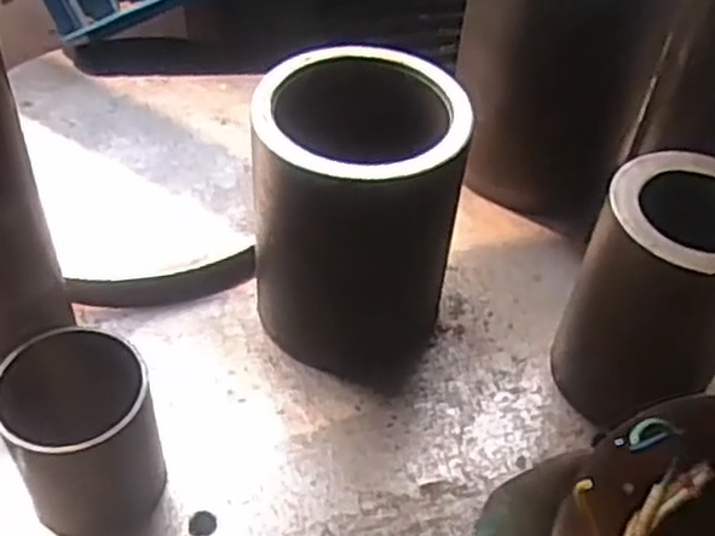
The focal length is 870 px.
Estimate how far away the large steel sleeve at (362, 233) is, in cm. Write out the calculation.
Endpoints: (358, 44), (358, 381)
Real size ~ 19.0 cm
Size in pixels = 381 - 44 = 337 px
Depth = focal length * real size / size in pixels = 870 * 19.0 / 337 = 49.1 cm
